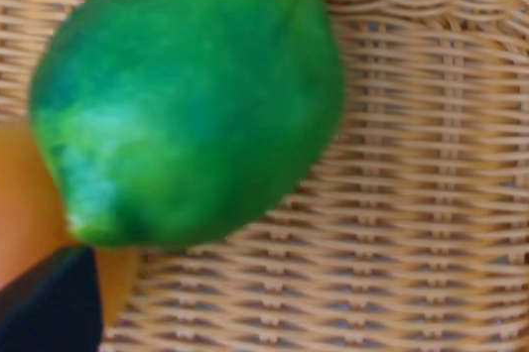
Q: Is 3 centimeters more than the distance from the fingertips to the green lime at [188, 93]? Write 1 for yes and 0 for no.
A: 0
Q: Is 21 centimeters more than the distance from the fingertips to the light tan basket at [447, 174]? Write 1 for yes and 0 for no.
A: 1
